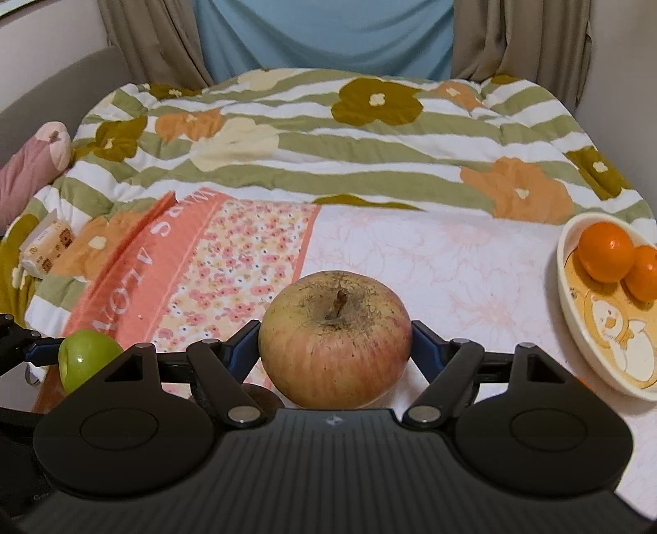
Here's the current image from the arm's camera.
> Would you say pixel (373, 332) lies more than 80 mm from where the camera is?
yes
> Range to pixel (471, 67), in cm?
Roughly 95.6 cm.
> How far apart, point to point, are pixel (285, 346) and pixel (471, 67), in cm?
The distance is about 128.0 cm.
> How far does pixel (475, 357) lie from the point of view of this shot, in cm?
Its depth is about 8.2 cm.
